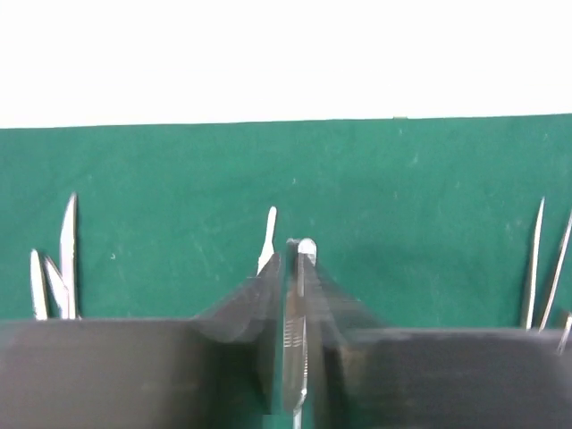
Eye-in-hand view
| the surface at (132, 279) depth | 24.0 cm |
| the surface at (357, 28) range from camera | 21.5 cm |
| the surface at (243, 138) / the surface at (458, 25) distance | 14.6 cm |
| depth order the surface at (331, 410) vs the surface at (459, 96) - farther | The surface at (459, 96) |
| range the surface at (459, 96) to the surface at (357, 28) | 7.5 cm |
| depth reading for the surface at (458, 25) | 20.5 cm |
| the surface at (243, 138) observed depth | 22.6 cm |
